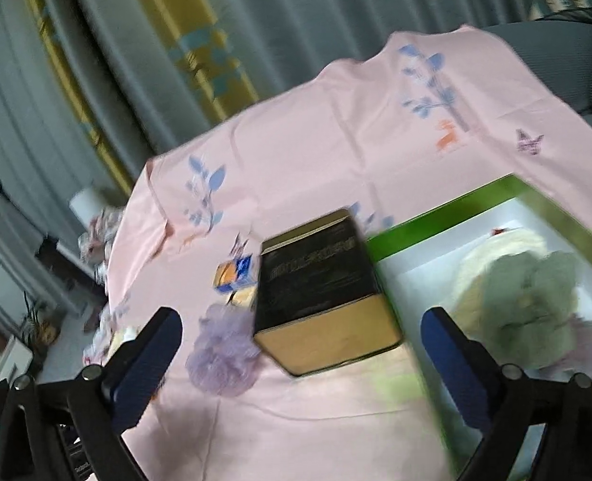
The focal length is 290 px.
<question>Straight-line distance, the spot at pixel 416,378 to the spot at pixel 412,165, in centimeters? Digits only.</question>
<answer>38.7</answer>
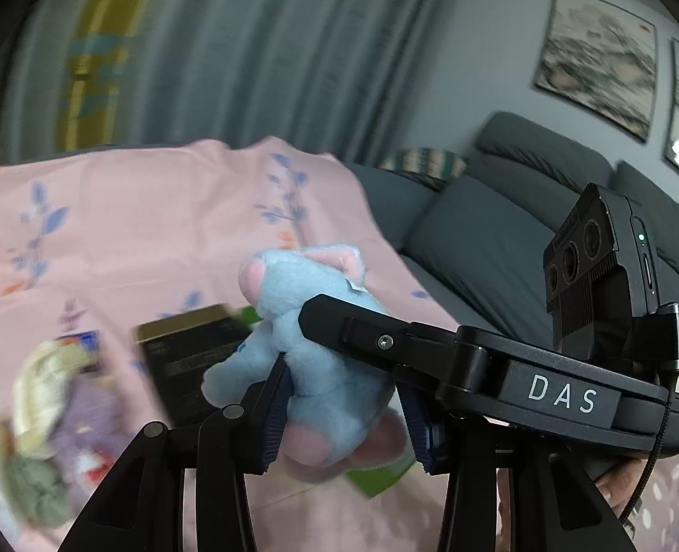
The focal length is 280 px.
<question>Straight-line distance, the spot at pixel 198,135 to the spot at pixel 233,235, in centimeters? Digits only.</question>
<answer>53.3</answer>
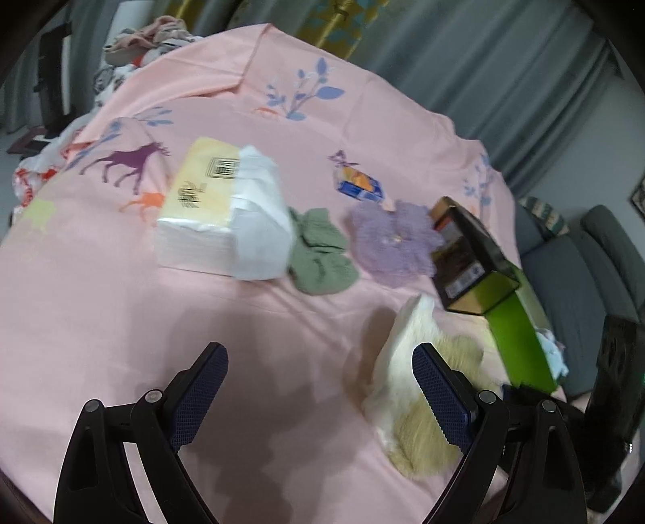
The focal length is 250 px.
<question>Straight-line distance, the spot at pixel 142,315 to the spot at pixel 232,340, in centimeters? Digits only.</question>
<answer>6.5</answer>
